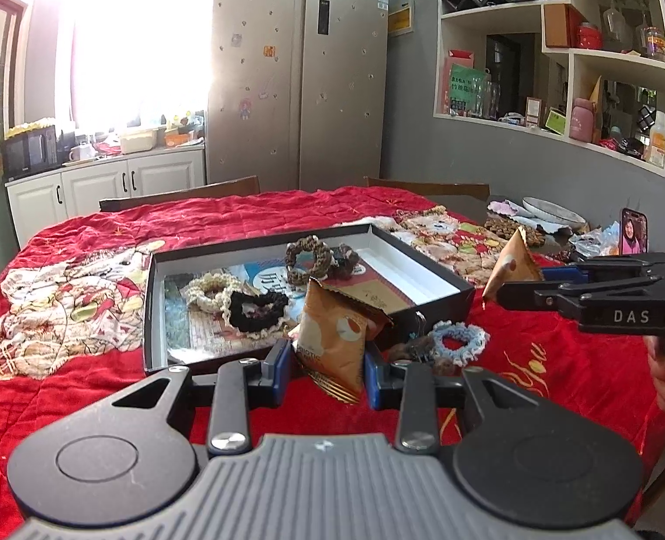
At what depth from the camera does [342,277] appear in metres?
0.40

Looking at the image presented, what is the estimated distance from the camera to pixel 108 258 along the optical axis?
423 mm

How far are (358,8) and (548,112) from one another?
107.2 cm

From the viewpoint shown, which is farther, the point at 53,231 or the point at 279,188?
the point at 279,188

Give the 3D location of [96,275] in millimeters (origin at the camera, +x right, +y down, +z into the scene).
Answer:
(-339, 8, 379)

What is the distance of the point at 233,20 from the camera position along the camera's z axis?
3.607 ft

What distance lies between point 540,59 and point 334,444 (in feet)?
8.25

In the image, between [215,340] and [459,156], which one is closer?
[215,340]

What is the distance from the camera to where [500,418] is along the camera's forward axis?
0.207 feet

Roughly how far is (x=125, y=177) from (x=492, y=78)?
2.00 metres

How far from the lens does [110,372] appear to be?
232 millimetres

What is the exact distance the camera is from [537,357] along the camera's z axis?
0.28m

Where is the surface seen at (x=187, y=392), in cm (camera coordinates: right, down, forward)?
(-4.3, 3.6, 8.4)

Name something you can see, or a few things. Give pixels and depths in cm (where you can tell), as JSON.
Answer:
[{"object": "light blue hair tie", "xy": [460, 341]}, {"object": "shallow black box", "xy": [433, 271], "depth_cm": 38.1}, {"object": "orange snack packet", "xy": [333, 336], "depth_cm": 14.0}, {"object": "red-covered bench", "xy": [111, 384]}]

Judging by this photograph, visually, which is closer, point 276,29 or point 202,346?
point 202,346

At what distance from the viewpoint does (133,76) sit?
160.8cm

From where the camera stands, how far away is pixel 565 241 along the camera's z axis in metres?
0.66

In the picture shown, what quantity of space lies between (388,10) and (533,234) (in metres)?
1.60
